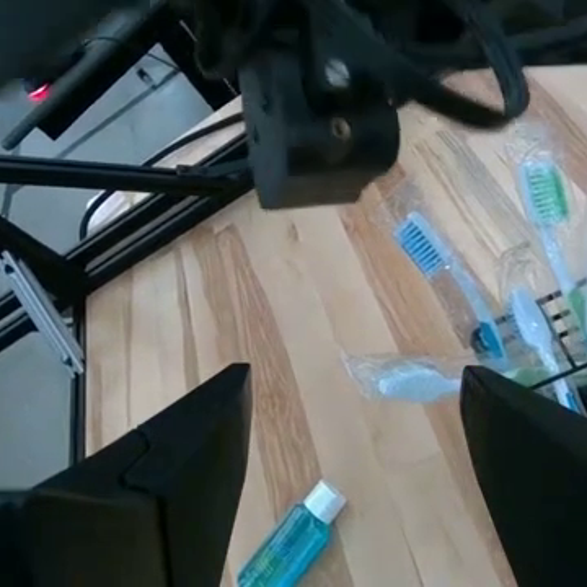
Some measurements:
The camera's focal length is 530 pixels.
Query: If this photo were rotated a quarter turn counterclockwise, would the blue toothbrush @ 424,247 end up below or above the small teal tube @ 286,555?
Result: above
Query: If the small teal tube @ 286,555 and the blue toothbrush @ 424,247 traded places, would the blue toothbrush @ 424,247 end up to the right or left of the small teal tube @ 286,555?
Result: left
